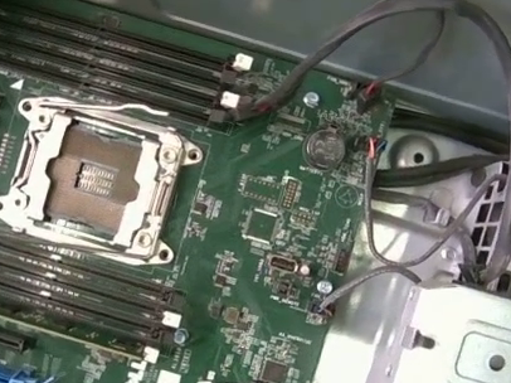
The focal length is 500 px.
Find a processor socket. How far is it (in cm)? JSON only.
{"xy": [92, 185], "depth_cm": 26.7}
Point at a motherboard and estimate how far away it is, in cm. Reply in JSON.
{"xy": [64, 247], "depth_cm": 26.6}
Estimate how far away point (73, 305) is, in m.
0.265
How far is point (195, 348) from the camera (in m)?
0.270
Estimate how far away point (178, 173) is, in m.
0.266
